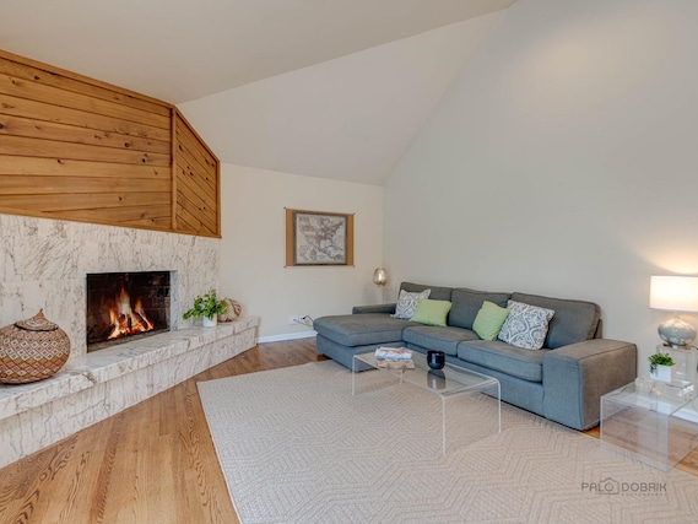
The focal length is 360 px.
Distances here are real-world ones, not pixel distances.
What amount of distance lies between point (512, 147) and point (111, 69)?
12.7 ft

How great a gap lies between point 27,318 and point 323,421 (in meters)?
2.24

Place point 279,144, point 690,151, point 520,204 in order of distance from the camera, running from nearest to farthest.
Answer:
point 690,151
point 520,204
point 279,144

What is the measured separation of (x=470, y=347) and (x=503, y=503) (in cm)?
155

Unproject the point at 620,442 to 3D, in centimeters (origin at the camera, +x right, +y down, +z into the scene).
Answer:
(173, 115, 237)

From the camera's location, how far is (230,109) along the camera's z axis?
3.95m

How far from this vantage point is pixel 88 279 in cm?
312

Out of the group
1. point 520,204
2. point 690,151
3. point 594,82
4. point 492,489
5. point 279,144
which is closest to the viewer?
point 492,489

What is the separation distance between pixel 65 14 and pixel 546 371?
157 inches

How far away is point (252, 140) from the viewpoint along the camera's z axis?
4.44m

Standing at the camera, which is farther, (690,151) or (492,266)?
(492,266)

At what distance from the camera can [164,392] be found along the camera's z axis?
312cm

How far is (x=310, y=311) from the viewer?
5345 millimetres

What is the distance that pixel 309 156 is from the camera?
494 centimetres

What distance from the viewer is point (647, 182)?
9.68 ft

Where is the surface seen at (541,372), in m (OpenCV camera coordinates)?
(1.42, 0.82, 2.72)

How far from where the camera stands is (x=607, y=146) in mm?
3167

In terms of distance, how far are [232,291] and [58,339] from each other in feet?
8.10

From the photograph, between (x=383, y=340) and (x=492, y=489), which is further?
(x=383, y=340)

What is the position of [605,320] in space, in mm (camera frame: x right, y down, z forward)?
(2206, 508, 3197)

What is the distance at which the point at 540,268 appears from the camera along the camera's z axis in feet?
12.2

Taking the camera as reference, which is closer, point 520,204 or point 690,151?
point 690,151

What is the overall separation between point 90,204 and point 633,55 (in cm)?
459
